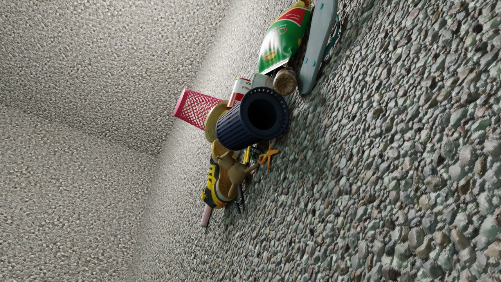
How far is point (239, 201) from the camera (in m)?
1.076
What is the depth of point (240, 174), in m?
1.028
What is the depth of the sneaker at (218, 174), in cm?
121.0
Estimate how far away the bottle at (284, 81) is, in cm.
98.5
